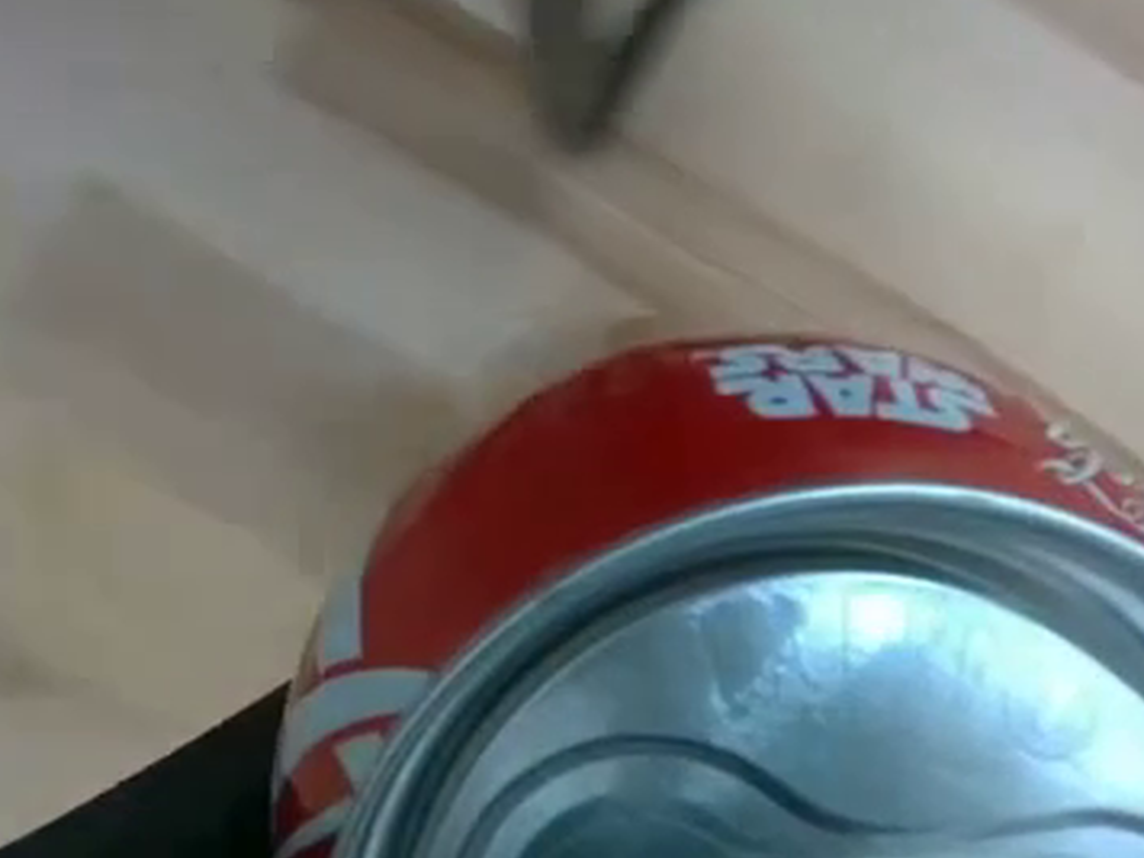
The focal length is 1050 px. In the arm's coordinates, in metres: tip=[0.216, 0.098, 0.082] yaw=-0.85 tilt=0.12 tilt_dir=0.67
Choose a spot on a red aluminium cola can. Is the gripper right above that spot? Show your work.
Red aluminium cola can: pixel (827, 759)
Going straight down, the gripper lands at: (723, 711)
Offset right in the image ≈ -0.001 m
Offset up in the image ≈ 0.021 m (measured parallel to the ground, though from here the point appears below the landing spot)
Image right, in the arm's axes = (cos(yaw), sin(yaw)) = (cos(-0.85), sin(-0.85)) = (0.660, -0.751)
Image up, in the arm's axes = (-sin(yaw), cos(yaw)) = (0.751, 0.660)
Move = offset right * image right + offset up * image up = -0.001 * (0.660, -0.751) + 0.021 * (0.751, 0.660) = (0.015, 0.015) m
Goal = tip + move = (0.216, 0.098) + (0.015, 0.015) = (0.231, 0.113) m
Length of the move = sqrt(0.015^2 + 0.015^2) = 0.021 m
Lined up (within 0.02 m)? 0.021 >= 0.02, so no
